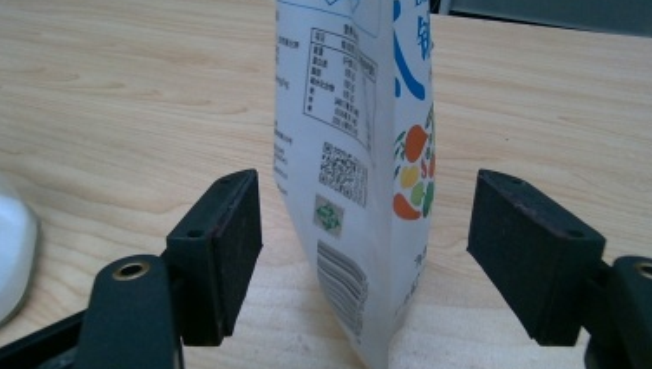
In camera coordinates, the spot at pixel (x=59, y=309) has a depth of 17.1 cm.
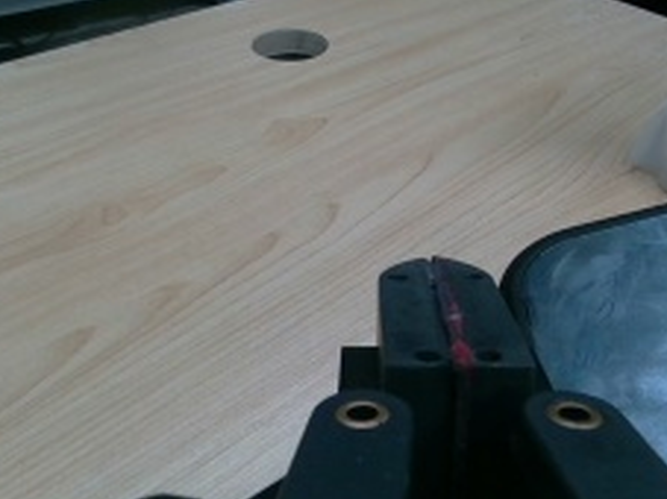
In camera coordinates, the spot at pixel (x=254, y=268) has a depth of 26.1 cm.
